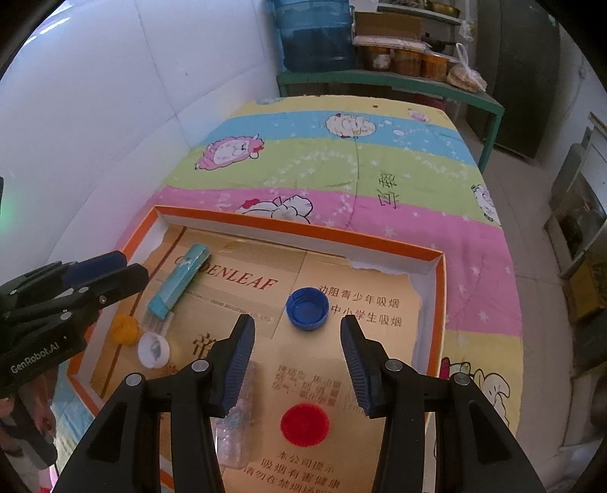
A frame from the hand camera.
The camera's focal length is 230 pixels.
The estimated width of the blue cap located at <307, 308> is 1.2 inches.
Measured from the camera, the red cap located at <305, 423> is 4.8 inches away.
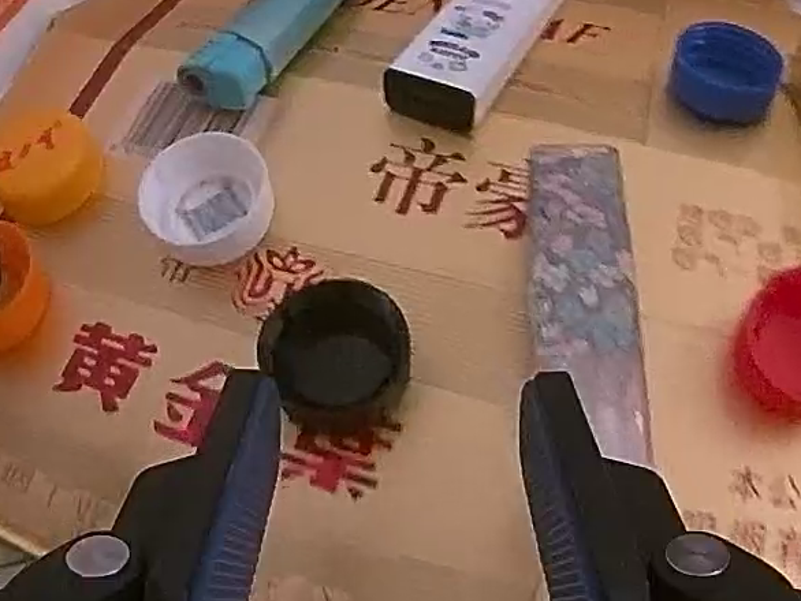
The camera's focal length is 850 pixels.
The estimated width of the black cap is 1.2 inches.
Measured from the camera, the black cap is 6.7 inches away.
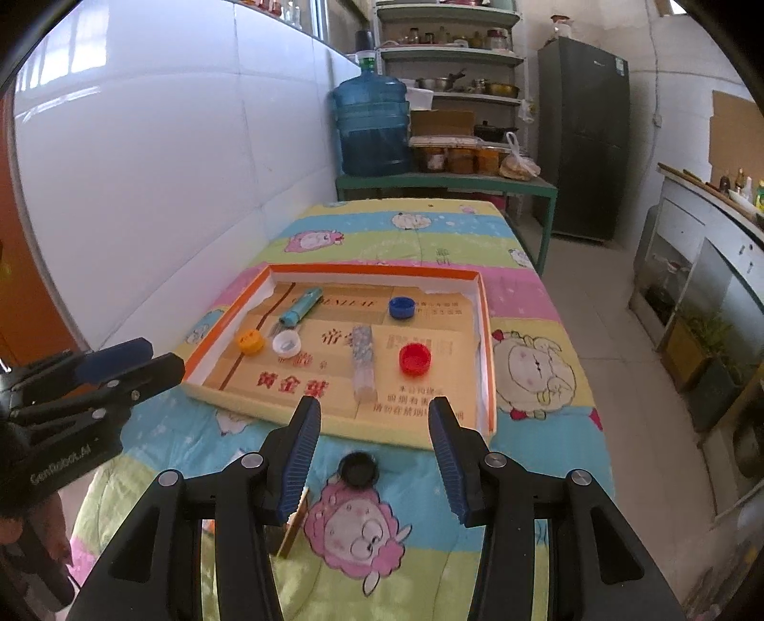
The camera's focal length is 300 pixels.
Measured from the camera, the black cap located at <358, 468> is 7.9 inches away.
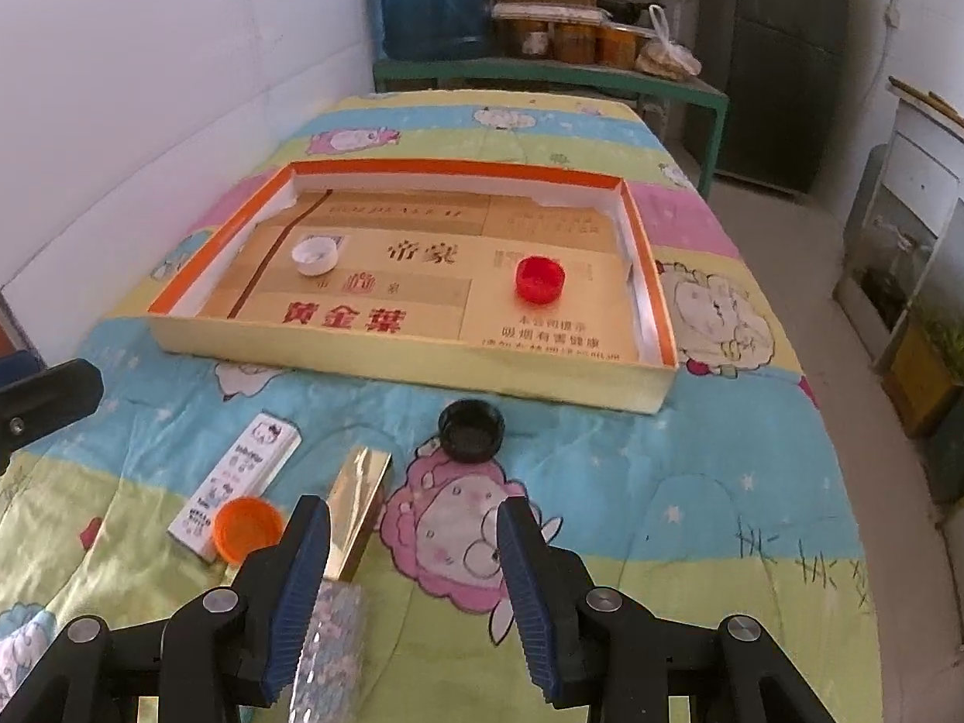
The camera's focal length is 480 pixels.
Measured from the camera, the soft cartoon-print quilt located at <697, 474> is 7.8 inches away.
